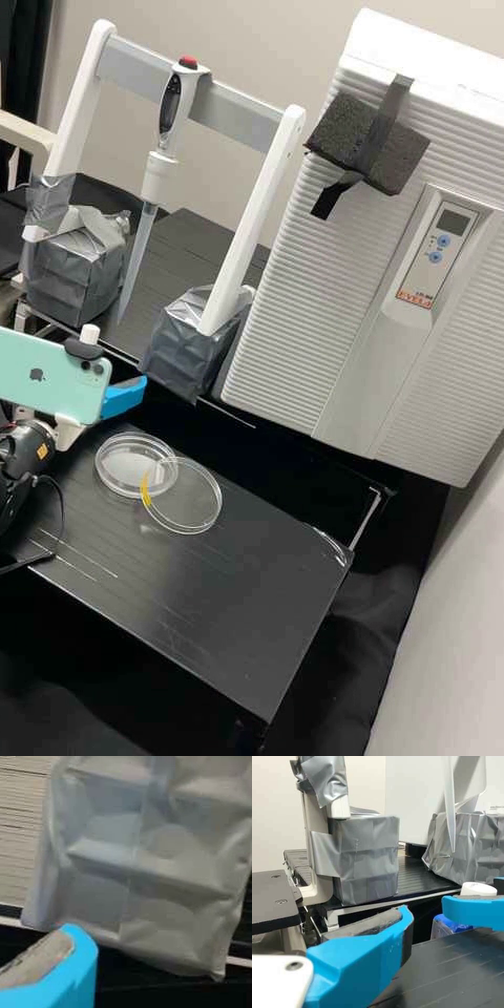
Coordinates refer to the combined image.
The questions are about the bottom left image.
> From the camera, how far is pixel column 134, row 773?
7.4 inches.
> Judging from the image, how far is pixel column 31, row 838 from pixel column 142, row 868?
6.3 inches.
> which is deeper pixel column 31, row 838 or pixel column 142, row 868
Pixel column 31, row 838.
